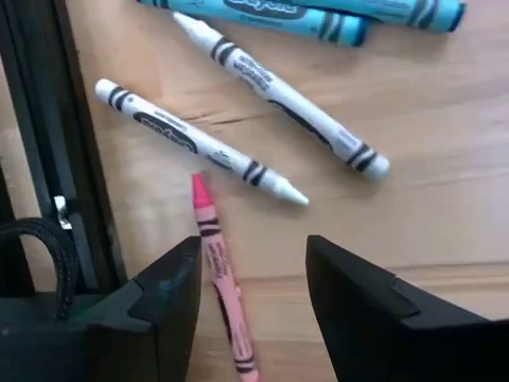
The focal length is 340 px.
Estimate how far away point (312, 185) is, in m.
0.128
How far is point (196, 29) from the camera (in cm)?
12.3
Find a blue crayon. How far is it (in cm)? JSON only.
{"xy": [330, 27], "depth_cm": 11.0}
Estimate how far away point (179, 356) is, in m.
0.076
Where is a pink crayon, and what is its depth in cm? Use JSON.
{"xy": [205, 210], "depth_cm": 13.7}
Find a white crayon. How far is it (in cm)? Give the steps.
Position in the image: (186, 136)
Edge pixels: (95, 85), (308, 203)
Size in the image = √((308 − 95)² + (203 − 85)²) = 244 px
Real size ≈ 9.4 cm
Depth = focal length × real size ÷ size in the image = 340 × 9.4 ÷ 244 = 13.1 cm
